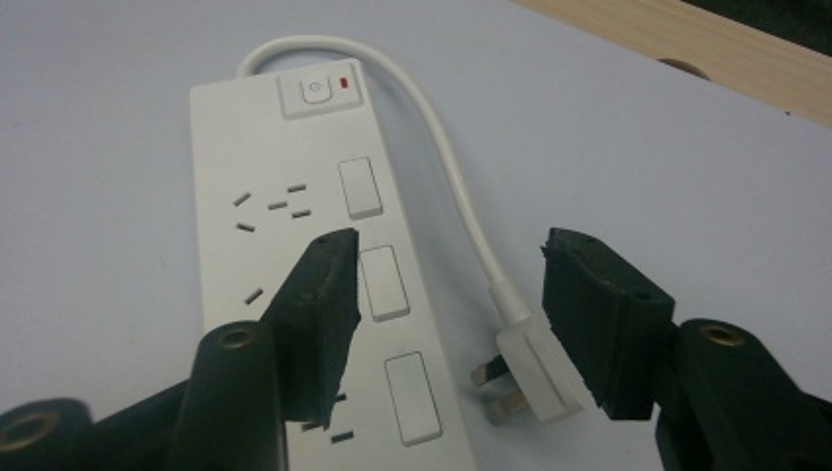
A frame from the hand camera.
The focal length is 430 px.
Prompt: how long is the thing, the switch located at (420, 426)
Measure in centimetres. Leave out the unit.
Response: 2.8

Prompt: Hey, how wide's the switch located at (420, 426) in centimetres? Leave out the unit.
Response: 1.3

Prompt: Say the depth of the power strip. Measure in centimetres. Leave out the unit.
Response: 18.6

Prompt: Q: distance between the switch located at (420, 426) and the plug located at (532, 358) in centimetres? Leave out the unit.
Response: 4.5

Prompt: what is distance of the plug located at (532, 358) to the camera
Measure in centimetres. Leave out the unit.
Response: 14.7

